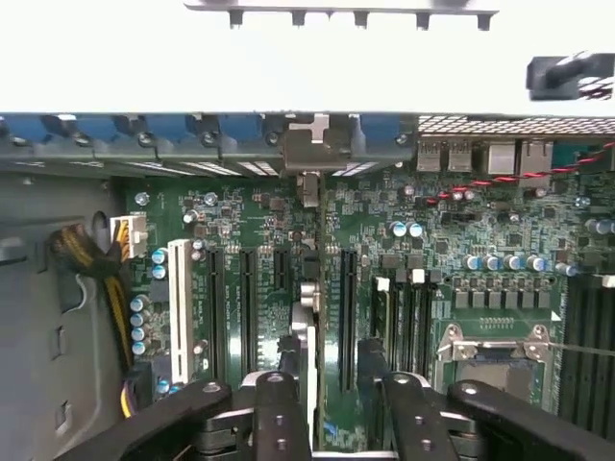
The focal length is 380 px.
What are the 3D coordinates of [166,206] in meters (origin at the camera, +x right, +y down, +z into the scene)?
(-0.085, -0.018, 0.230)

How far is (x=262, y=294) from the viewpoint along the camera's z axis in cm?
23.6

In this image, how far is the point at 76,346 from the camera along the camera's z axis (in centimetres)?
19.3

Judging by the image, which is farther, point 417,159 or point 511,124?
point 417,159

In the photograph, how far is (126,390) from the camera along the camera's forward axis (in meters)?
0.214

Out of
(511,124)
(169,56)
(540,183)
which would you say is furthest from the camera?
(540,183)

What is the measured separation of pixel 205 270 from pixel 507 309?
0.630 ft

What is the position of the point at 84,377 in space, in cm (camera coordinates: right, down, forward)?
(-11.8, 7.6, 19.9)

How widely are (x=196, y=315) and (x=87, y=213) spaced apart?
0.281ft

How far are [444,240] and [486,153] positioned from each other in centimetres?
5.7

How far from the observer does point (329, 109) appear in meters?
0.079

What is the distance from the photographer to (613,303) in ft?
0.776

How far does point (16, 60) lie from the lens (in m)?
0.077

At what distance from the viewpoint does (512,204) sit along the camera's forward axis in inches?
9.14

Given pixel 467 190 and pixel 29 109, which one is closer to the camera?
pixel 29 109

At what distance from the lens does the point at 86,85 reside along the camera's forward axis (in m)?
0.077

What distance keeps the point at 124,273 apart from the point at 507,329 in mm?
241
